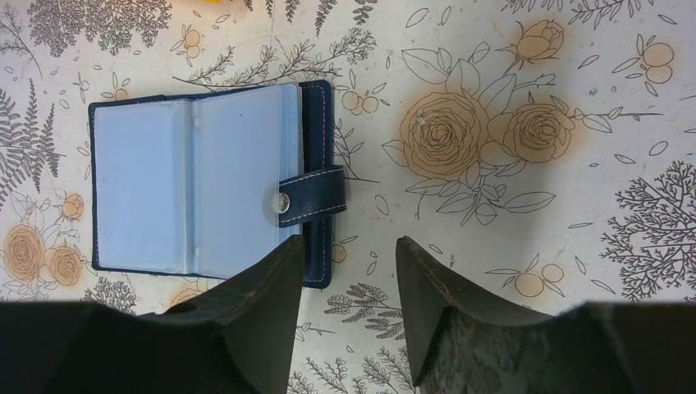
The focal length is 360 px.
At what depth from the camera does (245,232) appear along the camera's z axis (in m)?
0.18

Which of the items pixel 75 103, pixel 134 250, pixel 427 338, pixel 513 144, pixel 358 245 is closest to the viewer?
pixel 427 338

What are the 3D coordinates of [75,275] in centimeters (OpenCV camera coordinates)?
(-18.2, 4.9, 23.2)

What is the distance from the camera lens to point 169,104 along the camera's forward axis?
195mm

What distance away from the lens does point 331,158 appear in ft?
0.59

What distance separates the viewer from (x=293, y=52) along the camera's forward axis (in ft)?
0.61

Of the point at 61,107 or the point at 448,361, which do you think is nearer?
the point at 448,361

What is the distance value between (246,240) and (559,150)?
149mm

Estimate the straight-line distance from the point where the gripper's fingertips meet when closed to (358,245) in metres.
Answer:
0.03

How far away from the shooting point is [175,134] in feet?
0.64

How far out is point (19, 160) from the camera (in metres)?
0.25

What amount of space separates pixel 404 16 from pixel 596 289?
0.15m

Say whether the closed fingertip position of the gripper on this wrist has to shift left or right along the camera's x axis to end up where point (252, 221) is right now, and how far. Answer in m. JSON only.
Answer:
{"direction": "left", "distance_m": 0.048}

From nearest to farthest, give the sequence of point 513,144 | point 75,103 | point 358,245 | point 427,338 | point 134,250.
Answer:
point 427,338 → point 513,144 → point 358,245 → point 134,250 → point 75,103

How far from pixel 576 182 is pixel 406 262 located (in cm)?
8.9

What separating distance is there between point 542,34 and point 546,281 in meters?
0.11

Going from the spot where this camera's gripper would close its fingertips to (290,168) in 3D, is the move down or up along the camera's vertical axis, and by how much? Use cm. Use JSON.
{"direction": "up", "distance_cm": 3.3}

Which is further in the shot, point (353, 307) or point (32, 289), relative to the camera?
point (32, 289)

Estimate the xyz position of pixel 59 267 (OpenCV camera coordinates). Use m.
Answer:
(-0.197, 0.045, 0.236)

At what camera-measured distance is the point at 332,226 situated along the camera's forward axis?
18.2 cm

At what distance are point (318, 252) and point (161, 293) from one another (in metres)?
0.11

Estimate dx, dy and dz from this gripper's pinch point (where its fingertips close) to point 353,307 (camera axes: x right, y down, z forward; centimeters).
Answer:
(0.2, 3.5, 3.0)

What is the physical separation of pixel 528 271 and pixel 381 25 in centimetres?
13.5

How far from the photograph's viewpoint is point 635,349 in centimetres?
3.1

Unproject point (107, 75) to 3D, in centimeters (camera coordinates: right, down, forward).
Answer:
(-15.5, -8.0, 22.3)

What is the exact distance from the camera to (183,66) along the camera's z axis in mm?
207
